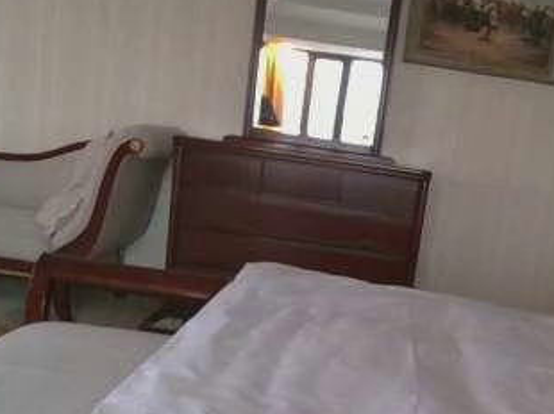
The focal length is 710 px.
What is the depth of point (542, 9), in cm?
353.7
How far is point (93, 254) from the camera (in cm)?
301.5
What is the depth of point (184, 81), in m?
3.550
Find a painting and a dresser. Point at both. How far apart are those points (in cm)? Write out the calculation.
Painting: pixel (490, 13), depth ~ 353.1 cm
Dresser: pixel (311, 209), depth ~ 325.4 cm
Difference across the image ~ 134.6 cm
Depth difference = 353.1 - 325.4 = 27.7 cm
Distance = sqrt(difference across the image**2 + depth difference**2) = sqrt(134.6**2 + 27.7**2) = 137.4 cm
